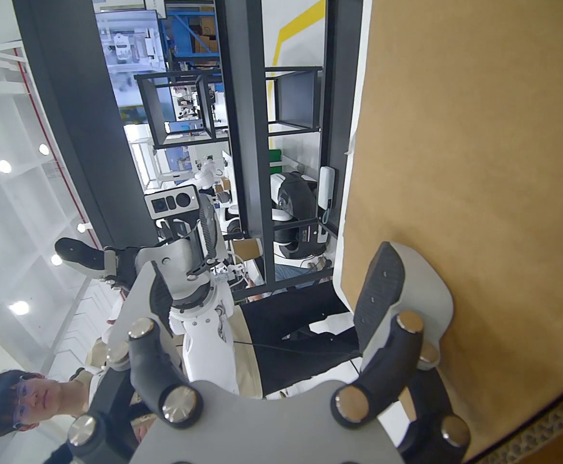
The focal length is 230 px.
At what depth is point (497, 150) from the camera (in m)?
0.062

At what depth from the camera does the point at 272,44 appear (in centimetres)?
195.1

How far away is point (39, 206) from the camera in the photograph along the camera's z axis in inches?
131.29

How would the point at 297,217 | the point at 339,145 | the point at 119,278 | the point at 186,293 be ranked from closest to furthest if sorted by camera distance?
1. the point at 119,278
2. the point at 186,293
3. the point at 339,145
4. the point at 297,217

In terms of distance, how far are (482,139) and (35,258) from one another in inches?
188.05

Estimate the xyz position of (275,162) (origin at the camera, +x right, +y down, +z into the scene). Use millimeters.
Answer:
(-61, -582, 2062)

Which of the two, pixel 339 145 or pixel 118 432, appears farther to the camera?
pixel 339 145

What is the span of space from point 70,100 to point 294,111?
153.7 centimetres

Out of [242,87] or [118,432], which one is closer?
[118,432]

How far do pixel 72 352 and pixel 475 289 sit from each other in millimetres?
4655

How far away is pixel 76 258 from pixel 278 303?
2.541ft

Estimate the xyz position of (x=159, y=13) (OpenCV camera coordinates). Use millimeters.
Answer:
(-1418, -2537, 2533)

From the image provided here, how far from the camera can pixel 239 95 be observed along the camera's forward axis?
1.859 feet

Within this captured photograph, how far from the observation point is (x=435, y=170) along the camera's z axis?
3.18 inches

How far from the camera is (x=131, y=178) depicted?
25.39 inches

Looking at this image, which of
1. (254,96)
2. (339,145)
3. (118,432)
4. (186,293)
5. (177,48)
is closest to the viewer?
(118,432)

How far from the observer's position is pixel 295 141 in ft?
6.232

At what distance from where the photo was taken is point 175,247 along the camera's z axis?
23.4cm

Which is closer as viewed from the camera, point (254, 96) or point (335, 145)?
point (254, 96)

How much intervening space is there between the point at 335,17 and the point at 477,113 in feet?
2.815

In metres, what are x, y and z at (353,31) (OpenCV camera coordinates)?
(0.200, -0.559, 0.629)

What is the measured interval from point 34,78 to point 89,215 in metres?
0.237

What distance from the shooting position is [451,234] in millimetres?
79
